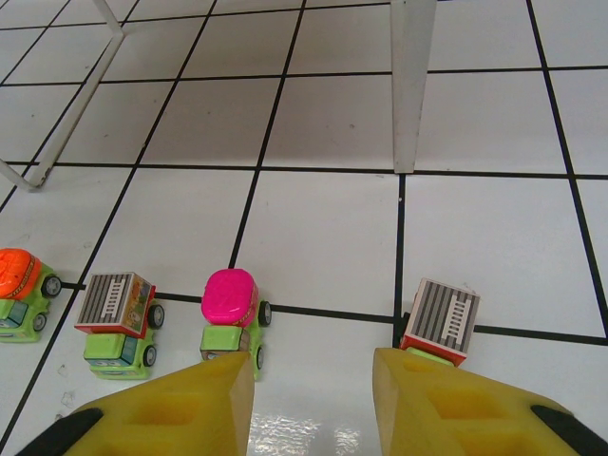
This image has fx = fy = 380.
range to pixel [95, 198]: 278 millimetres.
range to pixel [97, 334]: 187 millimetres.
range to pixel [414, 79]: 180 millimetres.
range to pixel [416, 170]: 246 millimetres.
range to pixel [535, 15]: 306 millimetres.
